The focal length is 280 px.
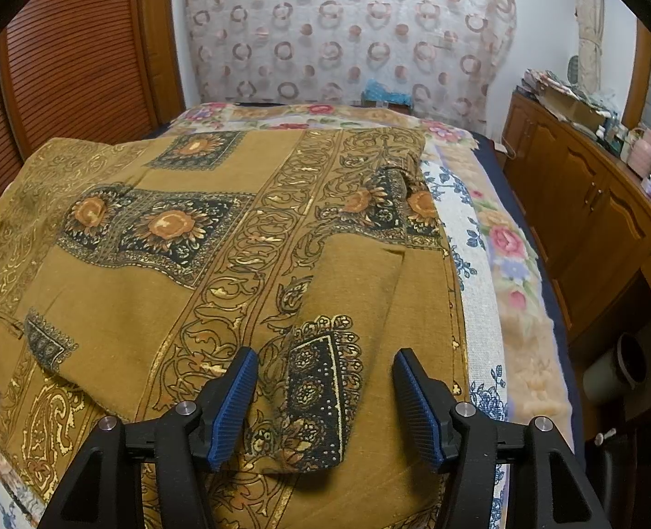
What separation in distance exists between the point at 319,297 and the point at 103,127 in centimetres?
127.6

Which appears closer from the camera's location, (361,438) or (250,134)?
(361,438)

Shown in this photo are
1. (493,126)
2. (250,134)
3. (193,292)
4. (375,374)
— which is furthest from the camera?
(493,126)

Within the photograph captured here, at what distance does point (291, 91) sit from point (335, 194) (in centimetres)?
198.6

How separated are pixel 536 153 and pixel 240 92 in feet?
6.682

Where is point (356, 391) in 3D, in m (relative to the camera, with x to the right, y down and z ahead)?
(0.011, 0.043, 0.089)

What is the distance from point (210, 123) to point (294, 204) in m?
1.217

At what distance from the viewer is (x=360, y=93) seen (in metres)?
1.692

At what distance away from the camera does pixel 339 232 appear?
15.7cm

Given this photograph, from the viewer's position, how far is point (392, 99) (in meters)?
1.556

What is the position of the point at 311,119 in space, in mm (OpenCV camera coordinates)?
(-59, -628, 1111)

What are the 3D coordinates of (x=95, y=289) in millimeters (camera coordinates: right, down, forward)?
(-140, 12, 130)

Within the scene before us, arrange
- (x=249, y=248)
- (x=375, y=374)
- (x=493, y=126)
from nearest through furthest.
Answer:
(x=375, y=374)
(x=249, y=248)
(x=493, y=126)

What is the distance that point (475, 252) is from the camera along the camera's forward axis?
0.558 feet

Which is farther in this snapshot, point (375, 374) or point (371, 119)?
point (371, 119)

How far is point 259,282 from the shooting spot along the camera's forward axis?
0.447ft

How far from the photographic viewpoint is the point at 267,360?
108 mm

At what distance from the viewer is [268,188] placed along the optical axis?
0.203m

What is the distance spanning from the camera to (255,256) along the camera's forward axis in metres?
0.151

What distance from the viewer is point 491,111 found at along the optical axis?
59.81 inches

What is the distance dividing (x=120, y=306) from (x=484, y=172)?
3.437ft

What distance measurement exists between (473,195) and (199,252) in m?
0.782
